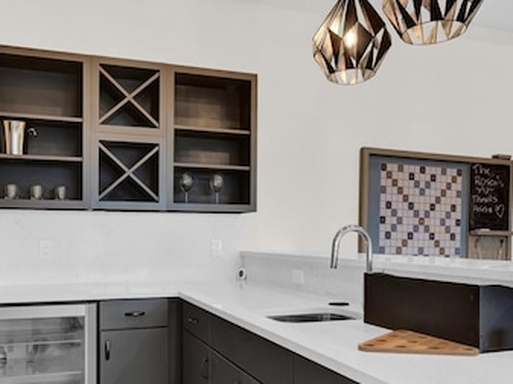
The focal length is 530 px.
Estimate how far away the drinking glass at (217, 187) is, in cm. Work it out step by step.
Opposite edges: (217, 173), (217, 203)
Physical size ≈ 20.0 cm
Size in pixels = 203 - 173 = 30 px
Depth = focal length · physical size / size in pixels = 530 · 20.0 / 30 = 353.3 cm
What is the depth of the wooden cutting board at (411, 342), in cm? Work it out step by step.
Opposite edges: (358, 344), (477, 349)
Physical size ≈ 35.1 cm
Size in pixels = √((477 - 358)² + (349 - 344)²) = 119 px
Depth = focal length · physical size / size in pixels = 530 · 35.1 / 119 = 156.3 cm
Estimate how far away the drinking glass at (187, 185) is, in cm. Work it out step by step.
Opposite edges: (186, 172), (186, 202)
Physical size ≈ 19.7 cm
Size in pixels = 202 - 172 = 30 px
Depth = focal length · physical size / size in pixels = 530 · 19.7 / 30 = 348.0 cm
